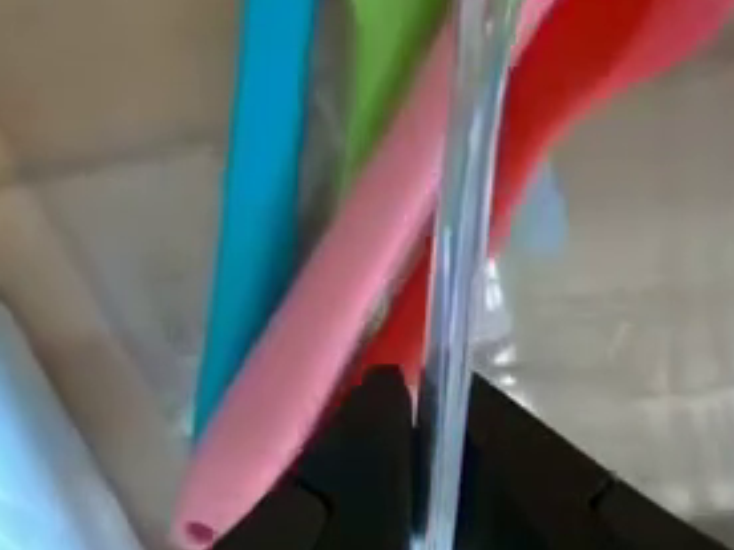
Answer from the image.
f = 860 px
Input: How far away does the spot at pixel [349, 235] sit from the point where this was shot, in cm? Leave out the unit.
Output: 13.6
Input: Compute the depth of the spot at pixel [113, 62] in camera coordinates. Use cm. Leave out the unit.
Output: 14.4
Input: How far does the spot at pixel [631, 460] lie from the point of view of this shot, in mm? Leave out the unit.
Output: 199
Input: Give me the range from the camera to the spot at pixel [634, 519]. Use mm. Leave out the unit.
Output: 68
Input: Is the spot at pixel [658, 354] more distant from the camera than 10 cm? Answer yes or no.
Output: yes
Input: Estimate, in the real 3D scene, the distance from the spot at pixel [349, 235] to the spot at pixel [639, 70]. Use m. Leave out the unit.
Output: 0.051
